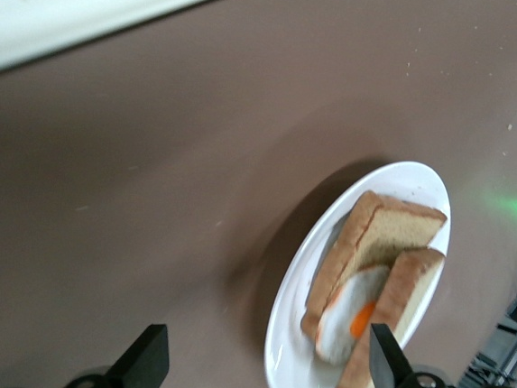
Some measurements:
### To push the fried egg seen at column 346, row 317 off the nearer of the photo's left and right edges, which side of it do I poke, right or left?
Left.

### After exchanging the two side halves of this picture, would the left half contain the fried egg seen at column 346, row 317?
Yes.

